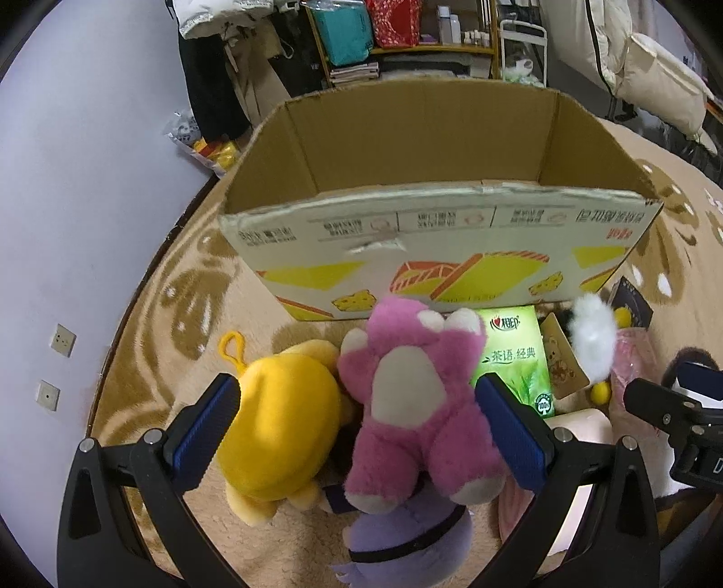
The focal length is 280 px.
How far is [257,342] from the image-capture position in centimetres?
20.1

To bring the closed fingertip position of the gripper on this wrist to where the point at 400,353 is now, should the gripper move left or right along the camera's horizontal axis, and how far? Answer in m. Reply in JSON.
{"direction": "right", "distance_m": 0.020}

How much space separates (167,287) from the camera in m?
0.26

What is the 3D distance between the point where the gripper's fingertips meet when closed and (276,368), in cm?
4.9

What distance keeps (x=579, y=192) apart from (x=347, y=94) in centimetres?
17.6

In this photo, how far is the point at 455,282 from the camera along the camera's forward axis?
0.15 metres

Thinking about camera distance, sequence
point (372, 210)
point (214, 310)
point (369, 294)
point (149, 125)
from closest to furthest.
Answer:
point (372, 210)
point (369, 294)
point (214, 310)
point (149, 125)

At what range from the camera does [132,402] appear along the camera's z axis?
199mm

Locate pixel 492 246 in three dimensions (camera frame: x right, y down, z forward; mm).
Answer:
(64, -23, 121)

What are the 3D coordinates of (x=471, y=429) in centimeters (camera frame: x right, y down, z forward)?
(4.1, 4.9, 8.8)

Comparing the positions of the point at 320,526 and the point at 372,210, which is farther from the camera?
the point at 320,526

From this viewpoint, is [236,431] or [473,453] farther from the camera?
[236,431]

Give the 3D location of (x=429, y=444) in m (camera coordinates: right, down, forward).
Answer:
(0.027, 0.057, 0.093)

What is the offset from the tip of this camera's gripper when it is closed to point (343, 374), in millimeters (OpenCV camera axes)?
(-7, 7, 13)

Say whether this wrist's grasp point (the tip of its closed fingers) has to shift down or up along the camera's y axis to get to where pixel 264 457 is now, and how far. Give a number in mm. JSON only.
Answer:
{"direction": "down", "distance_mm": 43}

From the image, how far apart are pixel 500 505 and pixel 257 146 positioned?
0.26 metres

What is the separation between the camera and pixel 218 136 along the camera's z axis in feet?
2.77

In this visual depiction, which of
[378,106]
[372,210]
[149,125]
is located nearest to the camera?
[372,210]

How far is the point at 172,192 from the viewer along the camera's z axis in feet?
3.02

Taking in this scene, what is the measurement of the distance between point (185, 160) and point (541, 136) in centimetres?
125.2

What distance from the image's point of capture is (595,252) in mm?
119

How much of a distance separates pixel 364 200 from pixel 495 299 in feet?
0.39

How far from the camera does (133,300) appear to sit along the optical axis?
812mm

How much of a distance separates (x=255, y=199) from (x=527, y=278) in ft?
0.55

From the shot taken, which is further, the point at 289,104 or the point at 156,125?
the point at 156,125

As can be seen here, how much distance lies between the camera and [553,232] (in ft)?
0.36
